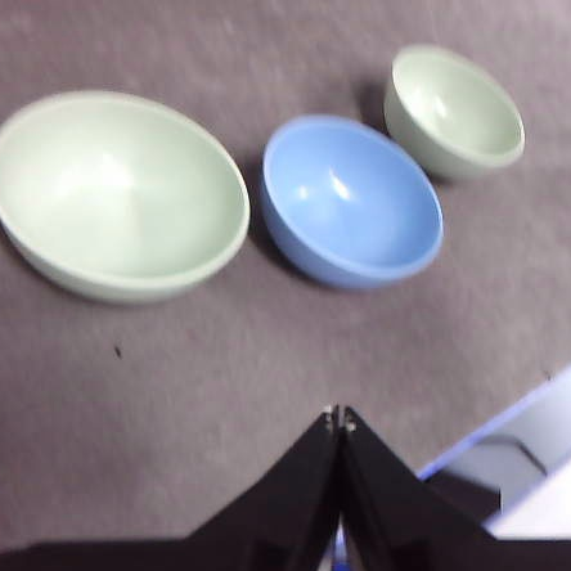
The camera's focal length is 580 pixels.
How far must the jaws travel forward to reach the level of the blue bowl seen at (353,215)?
13.8in
In order to align with the blue bowl, should the arm translate left or right?
right
